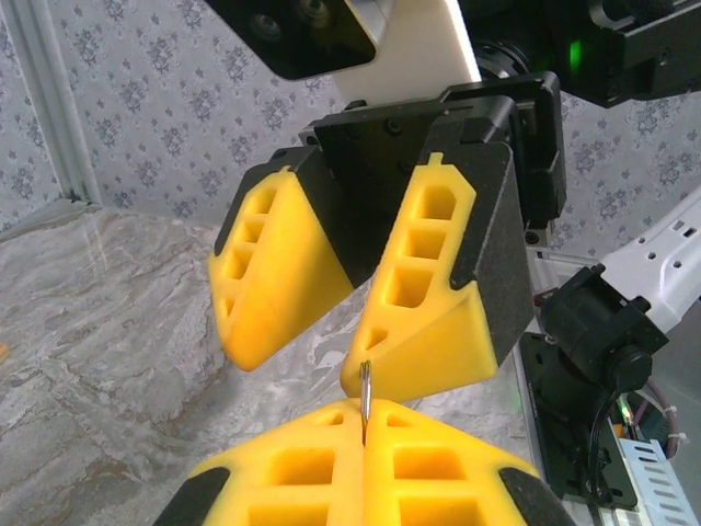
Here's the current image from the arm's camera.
closest to cam between the spot at 431,196 and the spot at 144,240?
1) the spot at 144,240
2) the spot at 431,196
2

How far from the camera would you say the spot at 290,153 is?
1) 15.4 centimetres
2) 8.7 centimetres
3) 48.0 centimetres
4) 27.2 centimetres
1

Say which is more distant from the camera: the spot at 333,365 or the spot at 508,172.
1) the spot at 333,365
2) the spot at 508,172
1

Give me the range from the camera to the spot at 322,471.
1) 3.9 centimetres
2) 7.2 centimetres
2

If I'm looking through this camera, how far away is the spot at 414,138?
1) 13.7 centimetres
2) 6.5 centimetres
3) 62.1 centimetres
4) 29.2 centimetres
1

I need the actual distance from the spot at 431,196 to the spot at 508,172, not the on-screen one.
1) 3.9 centimetres
2) 2.0 centimetres
2

